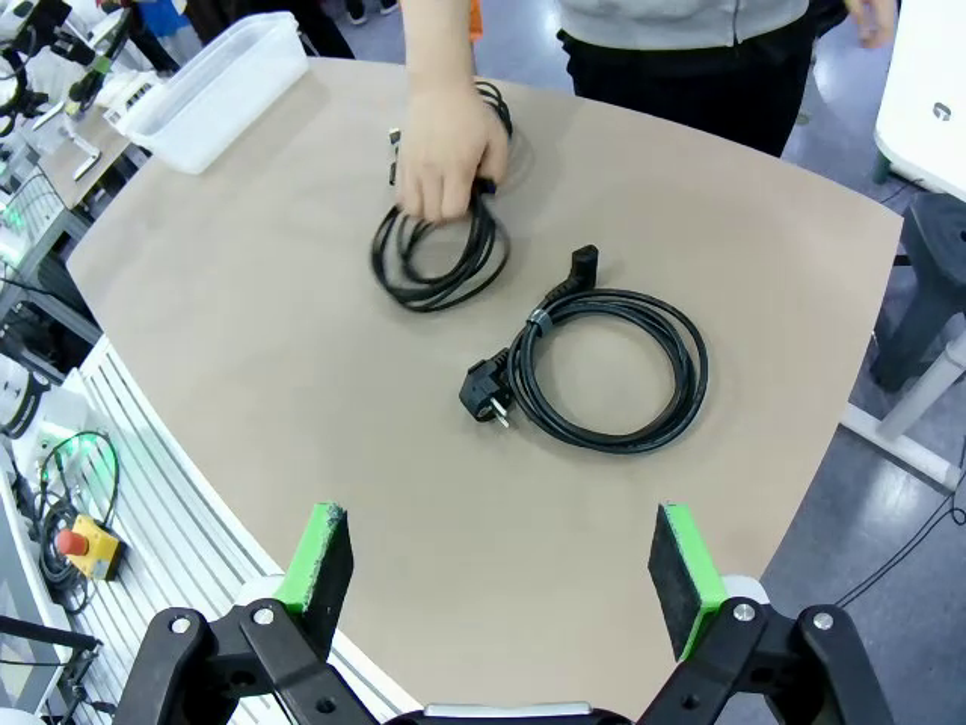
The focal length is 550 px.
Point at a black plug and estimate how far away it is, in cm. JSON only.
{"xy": [485, 393], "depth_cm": 42.1}
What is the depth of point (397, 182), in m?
0.498
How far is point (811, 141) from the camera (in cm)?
155.5
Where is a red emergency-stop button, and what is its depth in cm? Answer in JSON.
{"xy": [68, 542], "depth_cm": 59.0}
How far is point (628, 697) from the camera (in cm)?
32.2
